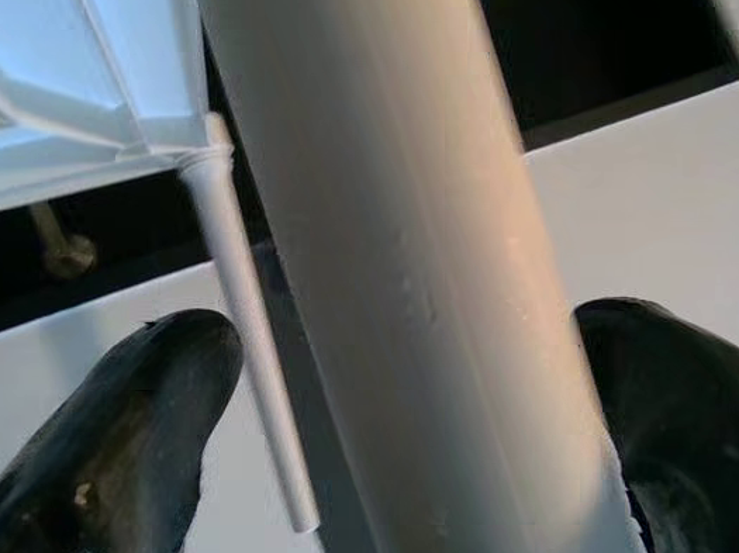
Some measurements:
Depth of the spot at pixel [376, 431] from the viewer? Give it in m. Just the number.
0.069

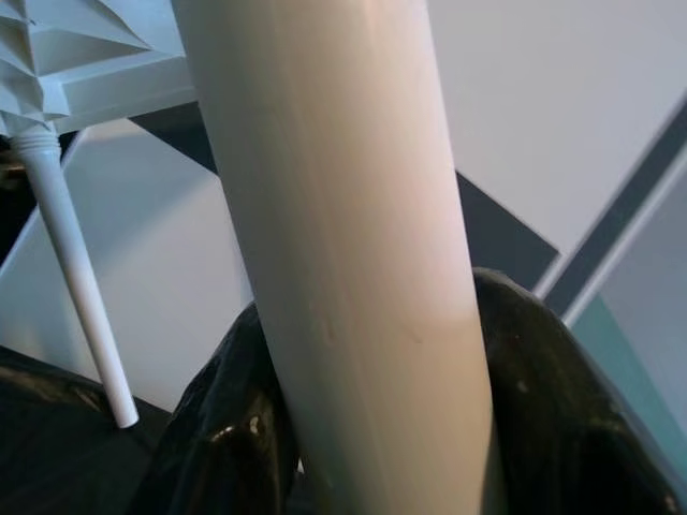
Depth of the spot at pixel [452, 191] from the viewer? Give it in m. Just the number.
0.063

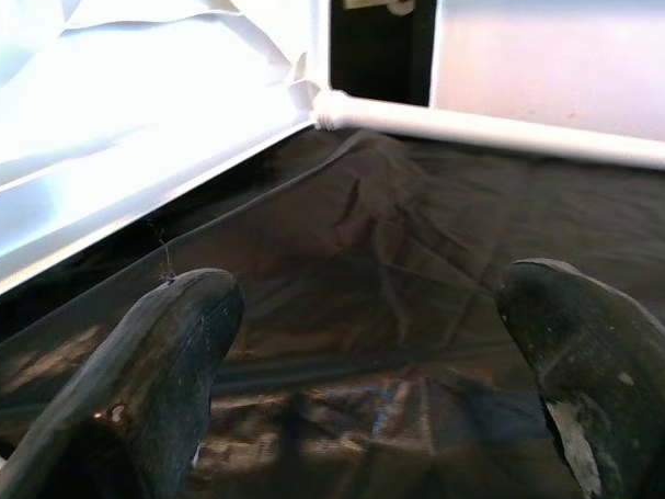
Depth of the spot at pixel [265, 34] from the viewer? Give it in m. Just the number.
0.423

